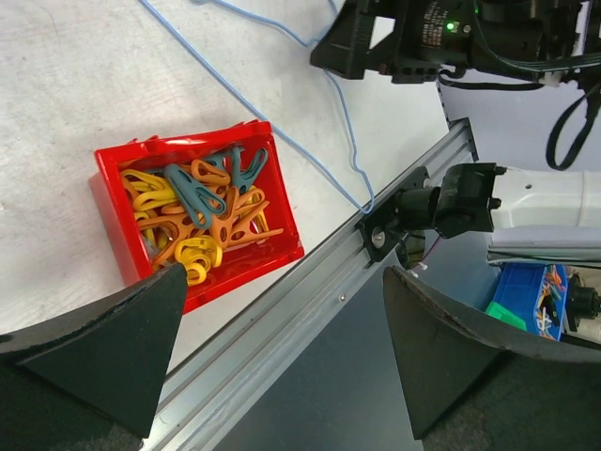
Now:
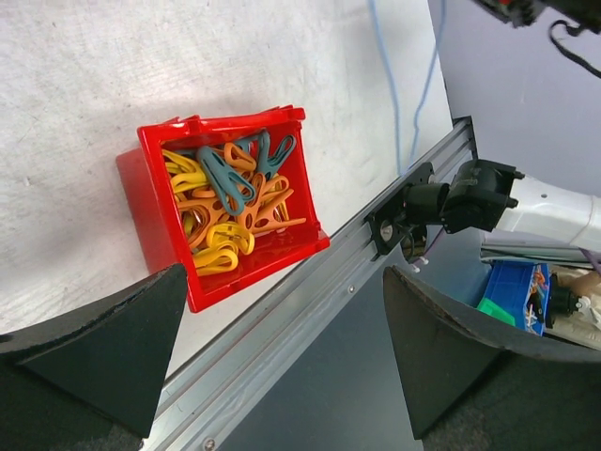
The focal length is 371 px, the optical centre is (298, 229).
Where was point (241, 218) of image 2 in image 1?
[216, 231]
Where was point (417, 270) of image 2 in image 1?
[415, 275]
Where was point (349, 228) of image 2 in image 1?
[338, 236]
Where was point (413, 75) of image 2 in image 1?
hidden
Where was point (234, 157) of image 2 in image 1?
[203, 173]
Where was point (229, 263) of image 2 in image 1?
[197, 276]
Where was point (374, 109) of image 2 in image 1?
[359, 117]
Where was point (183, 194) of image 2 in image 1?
[153, 211]
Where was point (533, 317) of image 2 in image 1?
[548, 320]
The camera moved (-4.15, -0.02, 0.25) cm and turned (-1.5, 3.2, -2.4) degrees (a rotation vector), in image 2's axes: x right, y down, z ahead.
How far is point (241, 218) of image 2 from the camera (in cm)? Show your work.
Match in image 1: (216, 231)
Lens distortion: small
Without the rotation = (216, 231) rotated by (1.5, -3.2, 2.4) degrees = (194, 217)
Disparity in x = 194 - 241 = -47 px
Pixels from centre = 194 - 298 = -104 px
Depth = (focal length * move right - pixels from centre * move ahead) / disparity = (371 * (-4.15) - (-104) * 0.25) / (-47) = (-1539.65 - (-26)) / (-47) = -1513.65 / (-47) = 32.2 cm
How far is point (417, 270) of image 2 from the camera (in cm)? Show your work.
Match in image 1: (415, 275)
Lens distortion: small
Without the rotation = (415, 275) rotated by (1.5, -3.2, 2.4) degrees = (391, 269)
Disparity in x = 391 - 417 = -26 px
Pixels from centre = 391 - 298 = 93 px
Depth = (focal length * move right - pixels from centre * move ahead) / disparity = (371 * (-4.15) - 93 * 0.25) / (-26) = (-1539.65 - 23.25) / (-26) = -1562.9 / (-26) = 60.1 cm
